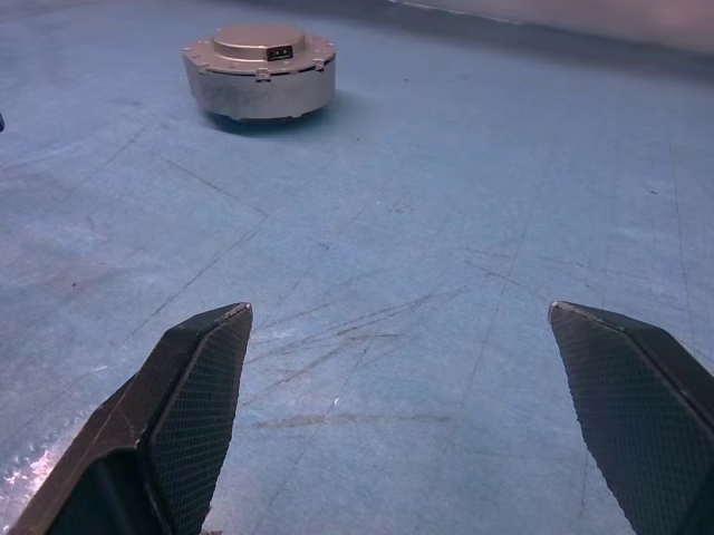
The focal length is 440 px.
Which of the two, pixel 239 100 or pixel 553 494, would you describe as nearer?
pixel 553 494

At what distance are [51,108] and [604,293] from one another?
0.333m

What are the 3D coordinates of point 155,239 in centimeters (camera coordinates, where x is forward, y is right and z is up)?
(19.4, -8.6, 1.3)

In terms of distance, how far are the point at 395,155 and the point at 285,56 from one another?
0.088 m

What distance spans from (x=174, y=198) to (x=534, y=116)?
0.244 meters

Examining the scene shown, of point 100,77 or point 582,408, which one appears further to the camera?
point 100,77

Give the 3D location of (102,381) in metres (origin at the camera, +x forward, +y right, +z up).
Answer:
(0.139, -0.079, -0.036)

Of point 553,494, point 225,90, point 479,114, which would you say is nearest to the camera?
point 553,494

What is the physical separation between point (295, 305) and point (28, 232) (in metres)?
0.129

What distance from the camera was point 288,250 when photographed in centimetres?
19.0

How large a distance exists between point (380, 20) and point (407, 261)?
0.399 metres

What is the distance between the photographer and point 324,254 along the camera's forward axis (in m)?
0.188

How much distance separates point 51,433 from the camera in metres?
0.126

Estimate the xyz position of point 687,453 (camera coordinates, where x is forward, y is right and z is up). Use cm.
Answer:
(6.2, 4.8, -2.6)

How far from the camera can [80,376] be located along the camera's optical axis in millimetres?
140

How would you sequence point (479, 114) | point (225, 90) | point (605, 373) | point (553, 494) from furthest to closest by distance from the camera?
point (479, 114), point (225, 90), point (553, 494), point (605, 373)

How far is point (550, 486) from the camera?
0.122 metres

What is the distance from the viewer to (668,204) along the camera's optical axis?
229mm

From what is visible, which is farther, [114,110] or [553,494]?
[114,110]

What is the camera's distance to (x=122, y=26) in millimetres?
427

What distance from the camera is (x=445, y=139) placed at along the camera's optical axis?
0.271 meters

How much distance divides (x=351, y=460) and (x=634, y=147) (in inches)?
10.67

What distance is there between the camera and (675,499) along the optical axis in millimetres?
64
